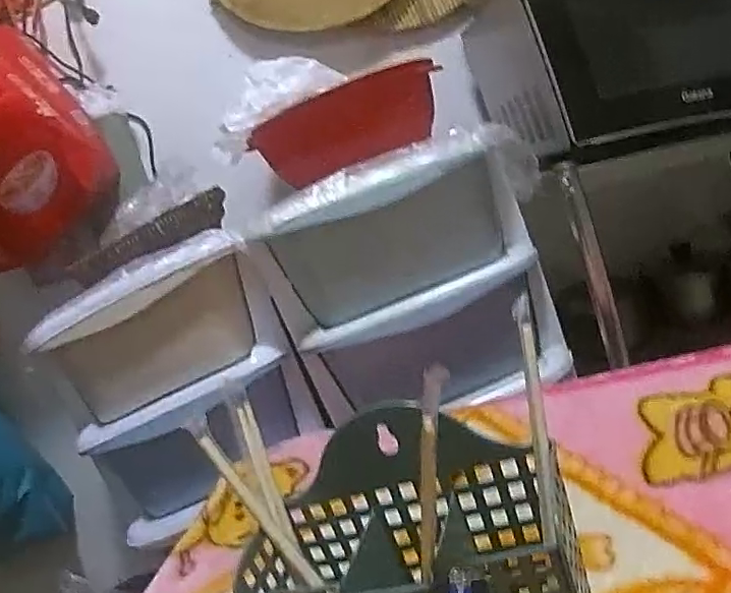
i need the depth for the dark green perforated holder @ 515,582
In millimetres, please. It may not be in the frame, in which case answer 'not visible'. Answer: 251 mm from the camera.
